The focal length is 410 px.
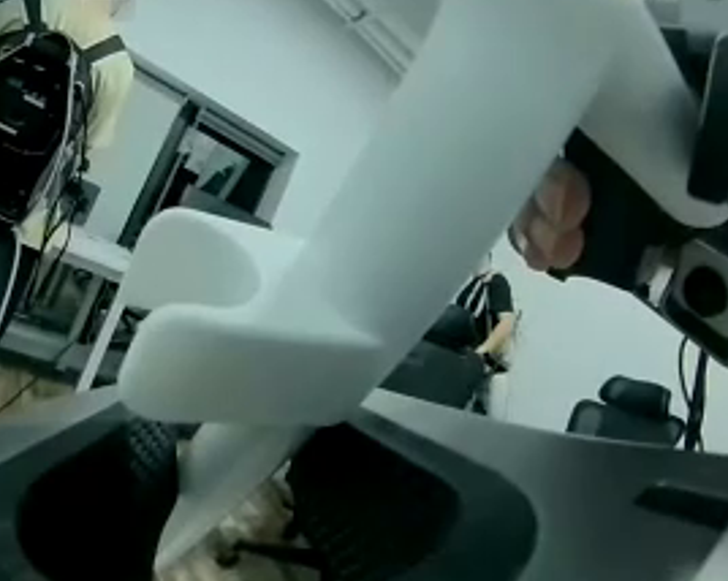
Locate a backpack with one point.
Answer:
[44,71]

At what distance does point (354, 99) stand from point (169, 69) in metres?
1.542

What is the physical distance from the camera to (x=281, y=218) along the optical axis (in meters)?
2.829

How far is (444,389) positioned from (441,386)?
15mm

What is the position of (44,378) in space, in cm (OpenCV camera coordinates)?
(-155.3, 54.3, 171.4)

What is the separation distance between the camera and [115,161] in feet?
6.633

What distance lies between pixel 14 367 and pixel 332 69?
288.7 centimetres

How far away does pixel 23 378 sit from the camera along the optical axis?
5.205ft

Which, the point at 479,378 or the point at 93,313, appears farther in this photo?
the point at 93,313

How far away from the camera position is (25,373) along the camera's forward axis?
1635 mm

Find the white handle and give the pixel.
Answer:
(468,164)

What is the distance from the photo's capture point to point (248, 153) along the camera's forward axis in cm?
270.5

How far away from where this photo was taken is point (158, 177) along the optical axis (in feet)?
7.395

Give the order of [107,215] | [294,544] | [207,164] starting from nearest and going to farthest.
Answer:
1. [294,544]
2. [107,215]
3. [207,164]

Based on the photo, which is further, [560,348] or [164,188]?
[560,348]

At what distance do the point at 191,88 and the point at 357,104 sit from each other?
142.0 centimetres

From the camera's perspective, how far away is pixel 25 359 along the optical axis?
5.707ft

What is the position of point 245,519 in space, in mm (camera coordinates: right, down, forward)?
(-440, 985, 1654)

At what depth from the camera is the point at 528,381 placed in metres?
2.964
